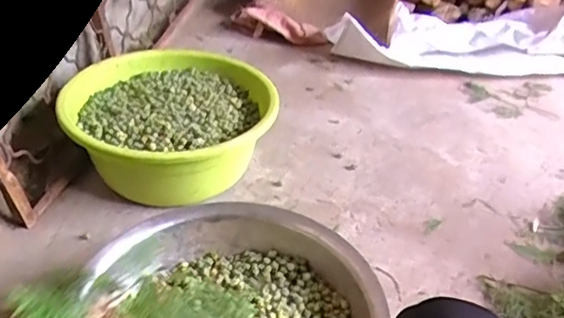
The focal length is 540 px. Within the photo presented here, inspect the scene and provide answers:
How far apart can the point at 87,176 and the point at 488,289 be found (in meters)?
0.80

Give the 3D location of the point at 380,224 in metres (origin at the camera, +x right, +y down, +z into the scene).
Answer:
(0.200, 0.134, 1.093)

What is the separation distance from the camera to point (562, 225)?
1086 mm

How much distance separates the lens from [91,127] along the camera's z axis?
107.0 cm

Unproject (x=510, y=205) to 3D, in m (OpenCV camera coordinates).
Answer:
(0.494, 0.101, 1.161)

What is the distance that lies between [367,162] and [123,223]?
0.56 metres

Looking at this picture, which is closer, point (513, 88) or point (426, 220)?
point (426, 220)

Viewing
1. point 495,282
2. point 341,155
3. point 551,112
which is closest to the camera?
point 495,282

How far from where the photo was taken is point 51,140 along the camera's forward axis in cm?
103.9

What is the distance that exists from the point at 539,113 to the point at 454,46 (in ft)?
1.21

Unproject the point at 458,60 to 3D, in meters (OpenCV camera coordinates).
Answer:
(0.562, -0.312, 1.705)

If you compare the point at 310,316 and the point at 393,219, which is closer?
the point at 310,316

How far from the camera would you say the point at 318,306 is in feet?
2.71

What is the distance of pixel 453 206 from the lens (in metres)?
1.14

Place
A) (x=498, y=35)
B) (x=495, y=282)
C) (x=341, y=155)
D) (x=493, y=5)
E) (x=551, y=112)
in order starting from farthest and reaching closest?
(x=493, y=5) → (x=498, y=35) → (x=551, y=112) → (x=341, y=155) → (x=495, y=282)

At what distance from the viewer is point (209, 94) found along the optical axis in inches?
46.42

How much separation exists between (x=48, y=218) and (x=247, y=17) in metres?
0.95

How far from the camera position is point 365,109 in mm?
1508

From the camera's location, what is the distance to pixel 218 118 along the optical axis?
110.5 cm

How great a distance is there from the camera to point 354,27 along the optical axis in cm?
151.3

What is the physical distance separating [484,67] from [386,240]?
91.2cm

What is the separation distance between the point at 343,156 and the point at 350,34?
470 millimetres
